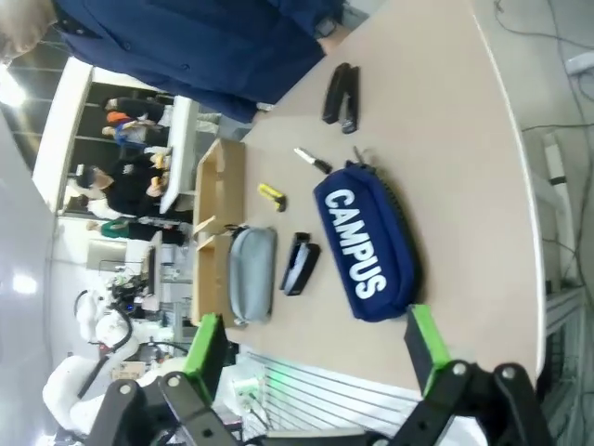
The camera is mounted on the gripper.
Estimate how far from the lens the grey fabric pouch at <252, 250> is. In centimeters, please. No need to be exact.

70 centimeters from the camera.

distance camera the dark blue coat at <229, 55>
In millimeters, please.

About 645 millimeters from the camera.

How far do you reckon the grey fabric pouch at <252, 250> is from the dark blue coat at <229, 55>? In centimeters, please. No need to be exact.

The distance is about 43 centimeters.

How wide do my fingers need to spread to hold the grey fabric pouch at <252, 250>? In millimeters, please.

Probably around 96 millimeters.

